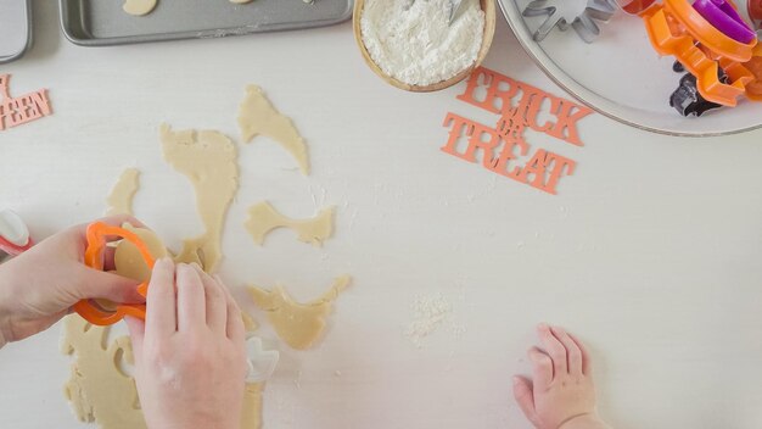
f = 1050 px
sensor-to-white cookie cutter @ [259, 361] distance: 100.1 cm.
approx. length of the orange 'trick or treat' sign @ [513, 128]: 13.4 cm.
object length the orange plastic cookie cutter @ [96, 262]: 9.0 cm.
